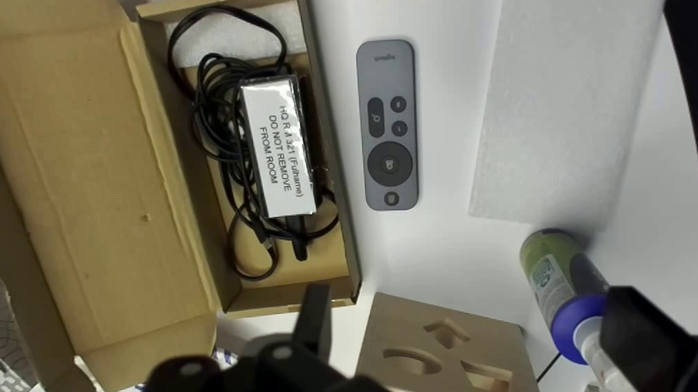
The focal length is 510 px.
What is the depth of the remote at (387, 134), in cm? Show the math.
Physical span ~ 13.8 cm
Edge pixels: (384, 40), (391, 209)
Span in the image = sqrt((391 - 384)**2 + (209 - 40)**2) = 169 px
Depth = focal length * physical span / span in the image = 510 * 13.8 / 169 = 41.6 cm
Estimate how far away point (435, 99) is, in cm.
41.5
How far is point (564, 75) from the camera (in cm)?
39.5
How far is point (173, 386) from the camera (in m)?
0.101
